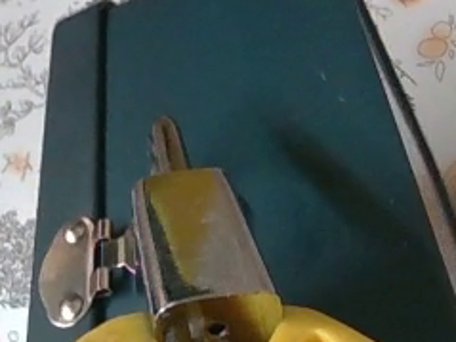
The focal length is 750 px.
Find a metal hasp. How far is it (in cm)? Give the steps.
Pixel: (216, 304)
Edges: (155, 334), (280, 299)
Span in pixels = √((280 − 155)² + (334 − 299)²) = 130 px
True span ≈ 1.5 cm
Depth = focal length × true span / span in pixels = 750 × 1.5 / 130 = 8.7 cm
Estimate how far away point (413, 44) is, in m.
0.336
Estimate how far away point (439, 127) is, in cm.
30.6
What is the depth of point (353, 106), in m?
0.154
